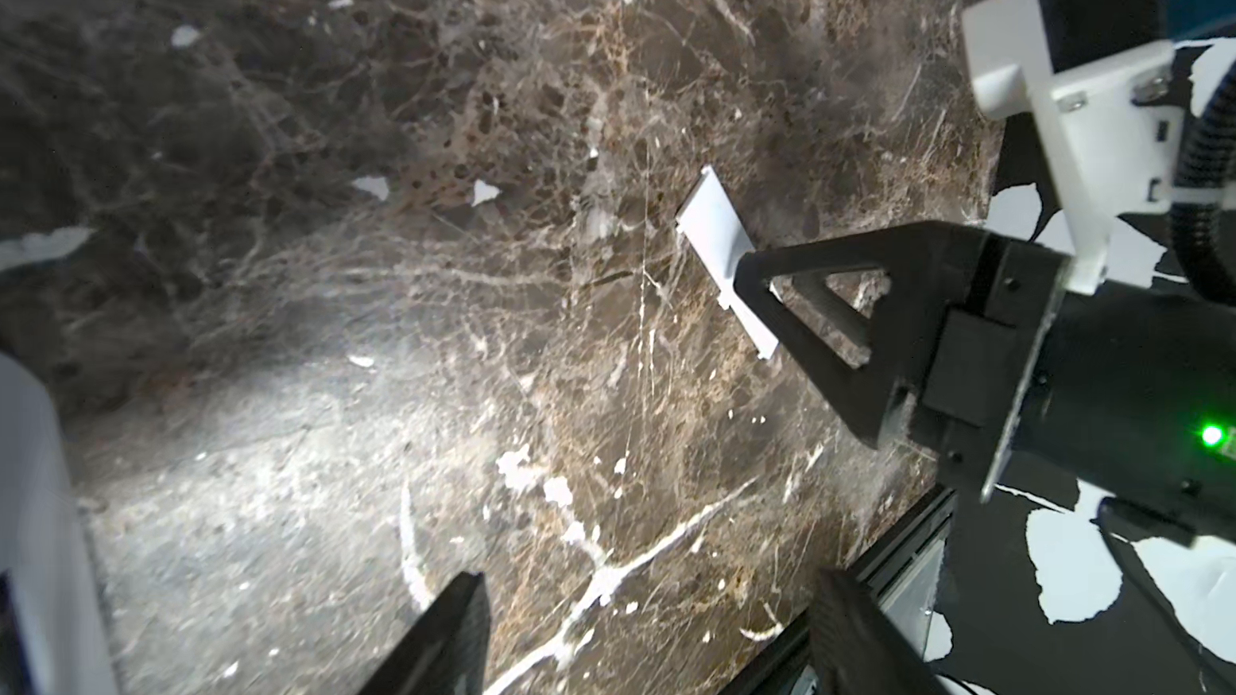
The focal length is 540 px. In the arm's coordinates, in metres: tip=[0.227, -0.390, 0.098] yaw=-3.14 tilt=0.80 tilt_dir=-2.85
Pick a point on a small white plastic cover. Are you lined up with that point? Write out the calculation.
Small white plastic cover: pixel (711, 229)
Where the gripper would land if lowered vertically: (441, 426)
Gap right in the image: about 0.112 m
Gap up in the image: about 0.041 m
Image right, in the arm's axes = (cos(yaw), sin(yaw)) = (cos(-3.14), sin(-3.14)) = (-1.000, -0.002)
Image up, in the arm's axes = (-sin(yaw), cos(yaw)) = (0.002, -1.000)
Move = gap right * image right + gap up * image up = 0.112 * (-1.000, -0.002) + 0.041 * (0.002, -1.000) = (-0.112, -0.041) m
New position = tip + move = (0.227, -0.390) + (-0.112, -0.041) = (0.115, -0.431) m
Length of the move = sqrt((-0.112)^2 + (-0.041)^2) = 0.119 m
Lined up (within 0.02 m)? 0.119 >= 0.02, so no
